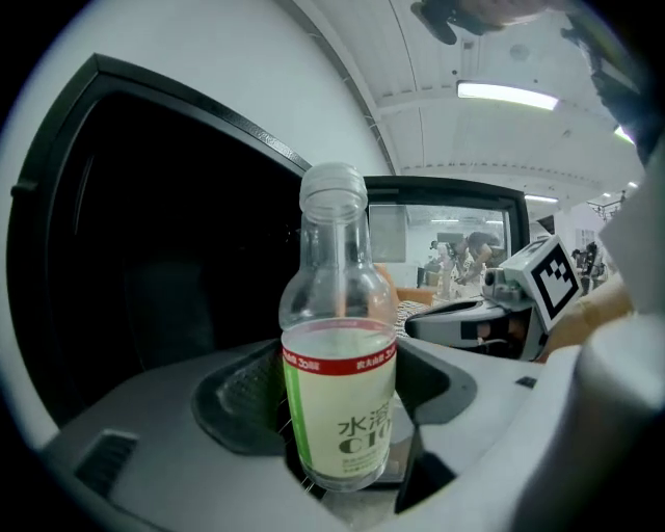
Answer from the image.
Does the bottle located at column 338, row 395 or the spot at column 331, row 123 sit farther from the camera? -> The spot at column 331, row 123 is more distant.
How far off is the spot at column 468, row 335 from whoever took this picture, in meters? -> Maybe 0.117 meters.
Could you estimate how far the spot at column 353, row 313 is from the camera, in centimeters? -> Roughly 5.9 centimeters.
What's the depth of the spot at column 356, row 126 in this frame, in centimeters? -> The spot at column 356, row 126 sits about 135.1 centimeters away.
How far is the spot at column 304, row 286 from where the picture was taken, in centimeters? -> Roughly 6.8 centimeters.
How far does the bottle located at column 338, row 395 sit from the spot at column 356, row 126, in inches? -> Around 79.6 inches, point to point.
